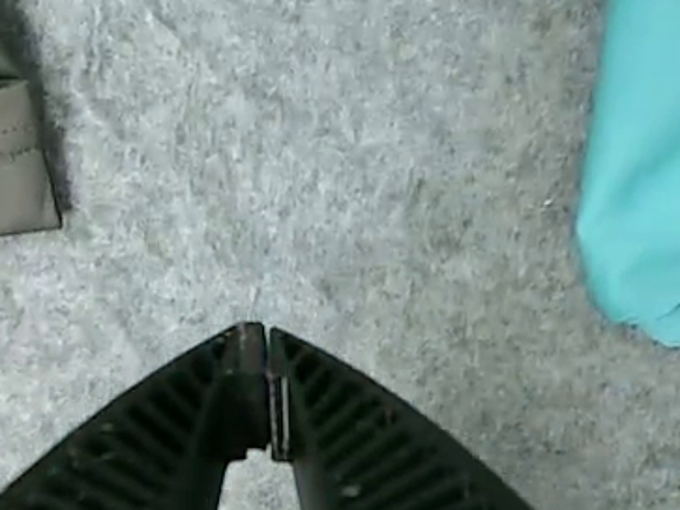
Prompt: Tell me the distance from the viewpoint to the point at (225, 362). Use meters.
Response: approx. 0.122 meters

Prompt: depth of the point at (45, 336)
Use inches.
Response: approx. 9.9 inches

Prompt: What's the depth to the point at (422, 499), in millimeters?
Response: approx. 95 millimeters

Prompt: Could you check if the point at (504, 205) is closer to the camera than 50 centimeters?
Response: yep

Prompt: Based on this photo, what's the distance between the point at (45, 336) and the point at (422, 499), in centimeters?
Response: approx. 18.5 centimeters

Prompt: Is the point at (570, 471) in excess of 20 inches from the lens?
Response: nope

